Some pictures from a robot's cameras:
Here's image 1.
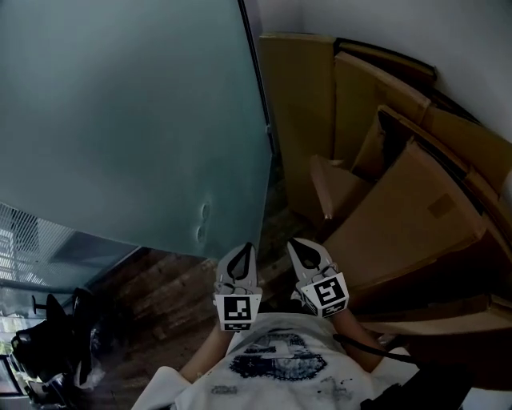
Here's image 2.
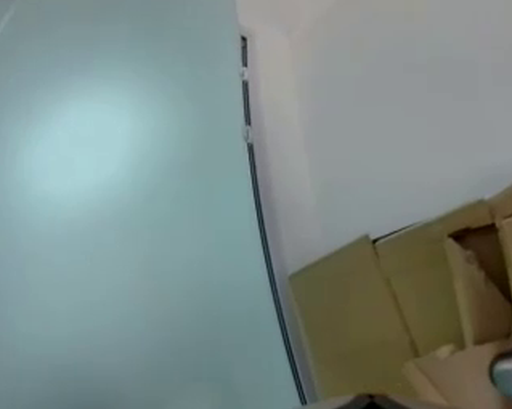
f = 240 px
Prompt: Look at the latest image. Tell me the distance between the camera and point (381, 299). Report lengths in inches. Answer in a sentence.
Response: The camera sees point (381, 299) at a depth of 19 in.

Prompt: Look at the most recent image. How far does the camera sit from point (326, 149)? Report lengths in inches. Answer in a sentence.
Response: The camera's distance to point (326, 149) comes out to 38 in.

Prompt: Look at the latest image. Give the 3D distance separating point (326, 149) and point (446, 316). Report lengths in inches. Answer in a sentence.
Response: Measured point to point, point (326, 149) and point (446, 316) are 31 in apart.

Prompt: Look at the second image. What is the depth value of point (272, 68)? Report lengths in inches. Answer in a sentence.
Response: Seen from the camera, point (272, 68) lies at a depth of 47 in.

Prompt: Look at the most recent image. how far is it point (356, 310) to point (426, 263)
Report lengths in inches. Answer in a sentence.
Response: As the crow flies, point (356, 310) to point (426, 263) is 9 in.

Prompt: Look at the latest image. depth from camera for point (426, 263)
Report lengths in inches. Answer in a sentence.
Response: Looking through the camera, point (426, 263) is about 16 in away.

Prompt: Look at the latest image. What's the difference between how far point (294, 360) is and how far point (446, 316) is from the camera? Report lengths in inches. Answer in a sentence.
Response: How much farther point (294, 360) is than point (446, 316) from the camera: 15 in.

